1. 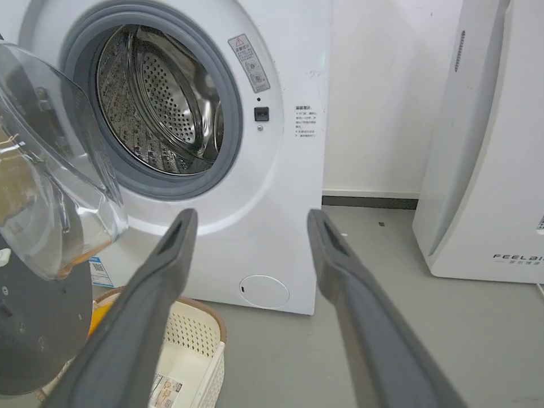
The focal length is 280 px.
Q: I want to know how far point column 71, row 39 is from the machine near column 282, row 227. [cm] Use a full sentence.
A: The direct distance between point column 71, row 39 and the machine near column 282, row 227 works out to 47.4 cm.
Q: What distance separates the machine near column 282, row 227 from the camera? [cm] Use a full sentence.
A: In camera coordinates, the machine near column 282, row 227 has a depth of 52.0 cm.
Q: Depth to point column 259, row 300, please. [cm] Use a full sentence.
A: The range from the camera to point column 259, row 300 is 64.5 cm.
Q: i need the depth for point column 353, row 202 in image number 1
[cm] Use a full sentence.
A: The depth of point column 353, row 202 in image number 1 is 103.9 cm.
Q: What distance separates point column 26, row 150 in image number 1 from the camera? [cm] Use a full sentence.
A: Point column 26, row 150 in image number 1 appears at a camera distance of 23.0 cm.
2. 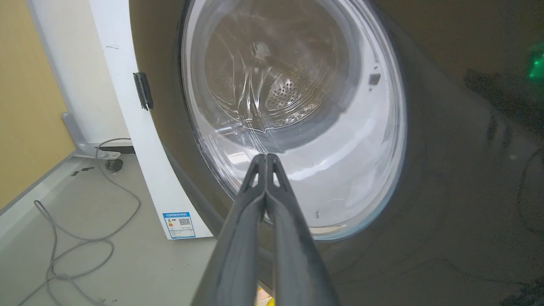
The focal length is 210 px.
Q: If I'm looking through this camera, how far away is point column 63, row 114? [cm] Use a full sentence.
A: Point column 63, row 114 has a depth from the camera of 83.5 cm.
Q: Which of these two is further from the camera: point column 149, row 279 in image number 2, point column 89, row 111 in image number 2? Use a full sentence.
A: Comparing how far point column 149, row 279 in image number 2 and point column 89, row 111 in image number 2 are from the camera, the farther is point column 89, row 111 in image number 2.
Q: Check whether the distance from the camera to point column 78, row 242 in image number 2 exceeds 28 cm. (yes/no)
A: Yes
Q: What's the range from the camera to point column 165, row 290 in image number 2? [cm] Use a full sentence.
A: The scene depth at point column 165, row 290 in image number 2 is 51.5 cm.
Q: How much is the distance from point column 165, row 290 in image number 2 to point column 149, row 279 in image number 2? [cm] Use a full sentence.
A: The actual distance between point column 165, row 290 in image number 2 and point column 149, row 279 in image number 2 is close to 5.4 cm.
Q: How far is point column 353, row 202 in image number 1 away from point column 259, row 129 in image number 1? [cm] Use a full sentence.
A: As the crow flies, point column 353, row 202 in image number 1 to point column 259, row 129 in image number 1 is 68.1 cm.
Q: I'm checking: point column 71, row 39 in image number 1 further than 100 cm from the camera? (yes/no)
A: No
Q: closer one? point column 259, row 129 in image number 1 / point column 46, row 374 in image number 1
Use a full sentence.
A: Comparing point column 259, row 129 in image number 1 and point column 46, row 374 in image number 1, the smaller distance from the camera belongs to point column 46, row 374 in image number 1.
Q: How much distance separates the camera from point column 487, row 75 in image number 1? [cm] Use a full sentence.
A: From the lens, point column 487, row 75 in image number 1 is about 51.6 cm away.
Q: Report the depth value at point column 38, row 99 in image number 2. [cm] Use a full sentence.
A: The z-distance from the camera to point column 38, row 99 in image number 2 is 72.5 cm.
